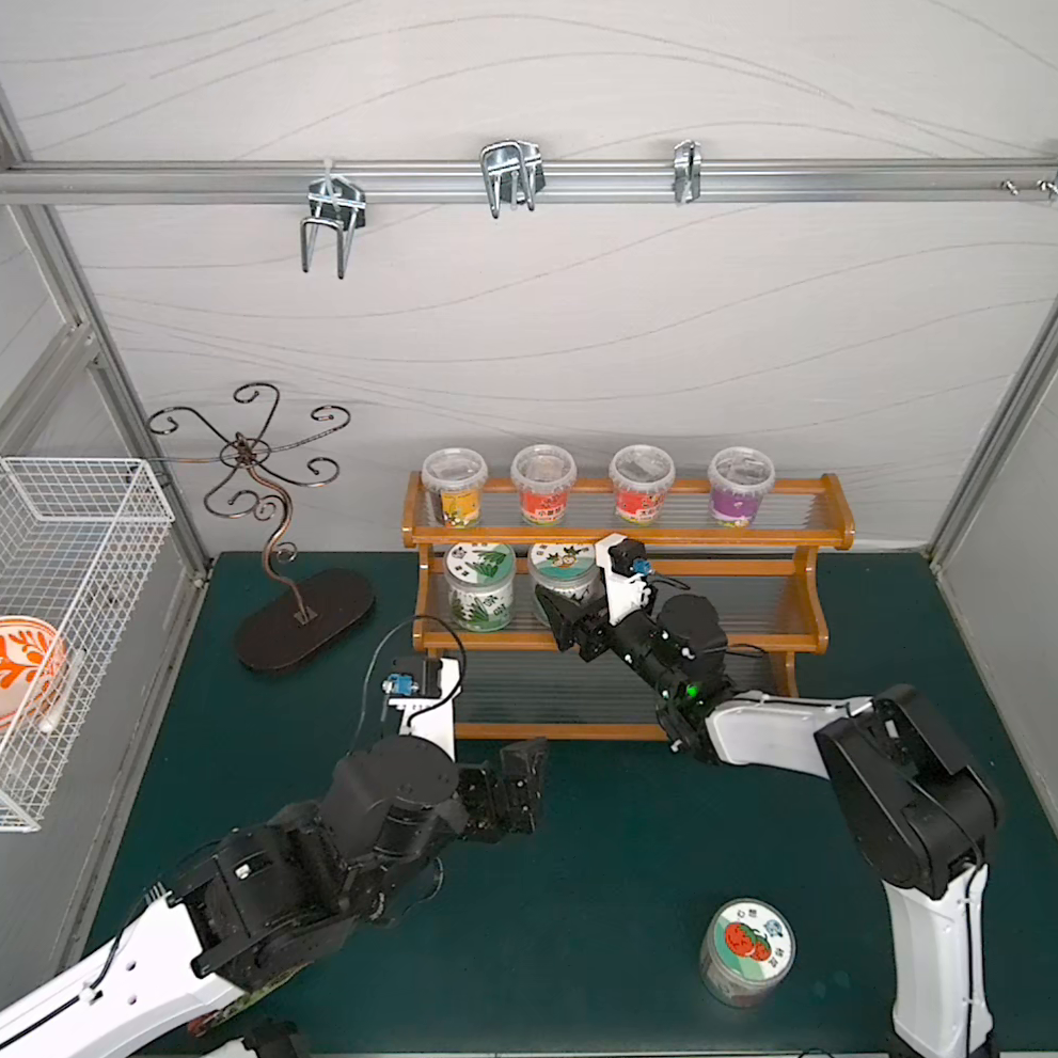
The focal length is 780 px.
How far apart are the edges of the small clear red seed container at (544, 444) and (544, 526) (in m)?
0.09
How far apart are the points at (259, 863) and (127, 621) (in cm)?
37.7
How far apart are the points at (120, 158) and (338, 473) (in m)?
0.39
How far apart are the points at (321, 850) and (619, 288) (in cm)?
73.0
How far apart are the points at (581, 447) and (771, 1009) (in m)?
0.63
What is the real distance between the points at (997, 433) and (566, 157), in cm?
70.3
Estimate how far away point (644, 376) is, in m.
1.03
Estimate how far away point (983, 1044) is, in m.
0.66
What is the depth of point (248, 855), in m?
0.47
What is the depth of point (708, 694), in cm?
79.8
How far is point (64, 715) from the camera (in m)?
0.68
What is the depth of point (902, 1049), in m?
0.68
